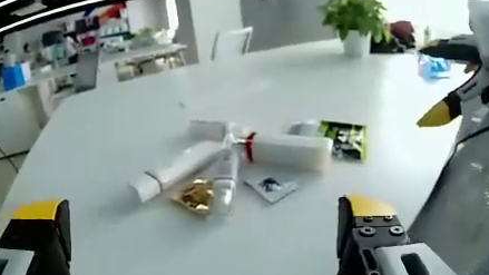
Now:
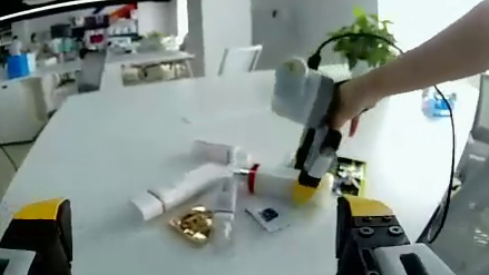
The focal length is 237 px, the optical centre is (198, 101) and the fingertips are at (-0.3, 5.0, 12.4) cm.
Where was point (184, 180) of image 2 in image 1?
[181, 159]
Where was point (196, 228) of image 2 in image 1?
[198, 200]
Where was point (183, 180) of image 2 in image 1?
[179, 159]
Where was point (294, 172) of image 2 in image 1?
[292, 138]
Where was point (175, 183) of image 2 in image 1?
[172, 162]
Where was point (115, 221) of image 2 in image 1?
[114, 204]
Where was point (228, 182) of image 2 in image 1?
[228, 152]
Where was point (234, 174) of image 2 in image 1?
[232, 144]
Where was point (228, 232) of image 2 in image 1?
[230, 201]
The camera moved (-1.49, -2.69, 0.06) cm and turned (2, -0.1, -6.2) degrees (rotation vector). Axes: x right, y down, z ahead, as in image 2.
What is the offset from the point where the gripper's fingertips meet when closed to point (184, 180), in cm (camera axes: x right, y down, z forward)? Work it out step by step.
Same point in image 1: (181, 159)
Lens distortion: too large to triangulate
Estimated depth ~ 34.8 cm
Right of the camera ~ -2.1 cm
Down from the camera ~ 12.1 cm
From the fingertips = (right, down, depth) - fingertips = (-2.1, 12.1, 34.8) - (-0.3, 5.0, 12.4) = (-1.8, 7.1, 22.4) cm
Between the fingers? no
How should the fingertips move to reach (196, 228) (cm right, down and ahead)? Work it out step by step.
Same point in image 1: (198, 200)
Lens distortion: too large to triangulate
Estimated depth ~ 27.3 cm
Right of the camera ~ -0.2 cm
Down from the camera ~ 16.3 cm
From the fingertips = (right, down, depth) - fingertips = (-0.2, 16.3, 27.3) - (-0.3, 5.0, 12.4) = (0.1, 11.3, 14.9) cm
Between the fingers? no
